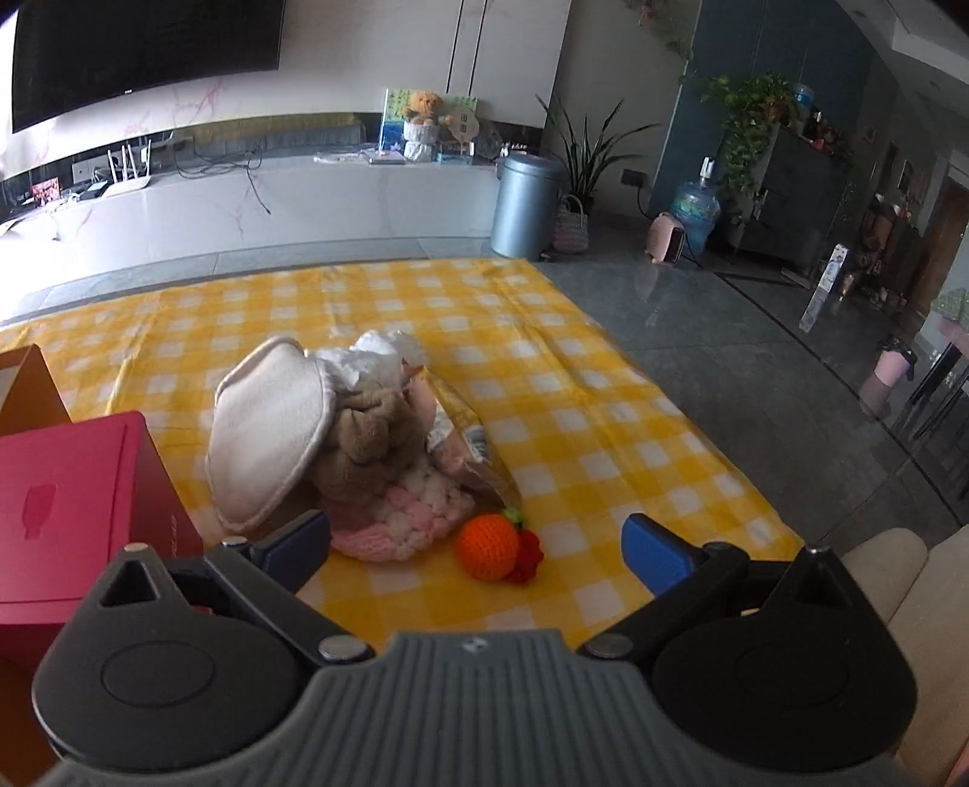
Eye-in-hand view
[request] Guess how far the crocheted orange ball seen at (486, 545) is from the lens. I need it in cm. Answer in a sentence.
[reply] From the viewpoint of this photo, the crocheted orange ball seen at (486, 545) is 26.2 centimeters away.
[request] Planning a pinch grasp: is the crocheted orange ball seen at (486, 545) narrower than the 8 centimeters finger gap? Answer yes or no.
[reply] yes
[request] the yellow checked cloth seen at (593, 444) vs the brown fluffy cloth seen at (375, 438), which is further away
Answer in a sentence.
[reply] When the yellow checked cloth seen at (593, 444) and the brown fluffy cloth seen at (375, 438) are compared by camera distance, the farther is the yellow checked cloth.
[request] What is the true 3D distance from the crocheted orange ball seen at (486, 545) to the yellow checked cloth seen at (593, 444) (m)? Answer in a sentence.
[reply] Measured in 3D, the distance from the crocheted orange ball seen at (486, 545) to the yellow checked cloth seen at (593, 444) is 0.166 meters.
